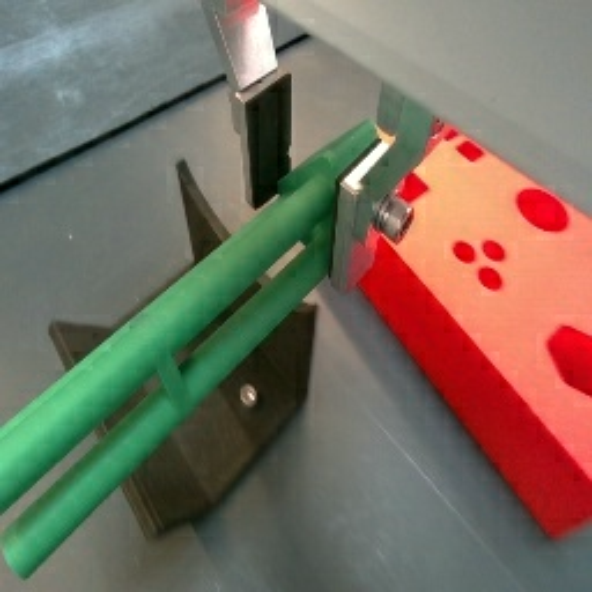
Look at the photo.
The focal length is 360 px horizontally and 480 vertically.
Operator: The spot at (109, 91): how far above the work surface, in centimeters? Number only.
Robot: 2.4
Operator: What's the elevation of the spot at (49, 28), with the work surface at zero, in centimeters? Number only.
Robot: 6.2
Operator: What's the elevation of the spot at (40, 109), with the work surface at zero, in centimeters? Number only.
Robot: 3.0
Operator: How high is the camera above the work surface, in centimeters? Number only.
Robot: 21.6
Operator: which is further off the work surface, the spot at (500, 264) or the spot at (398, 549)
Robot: spot at (500, 264)
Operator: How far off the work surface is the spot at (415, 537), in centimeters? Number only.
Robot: 0.0
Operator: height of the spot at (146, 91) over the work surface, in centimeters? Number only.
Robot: 1.7
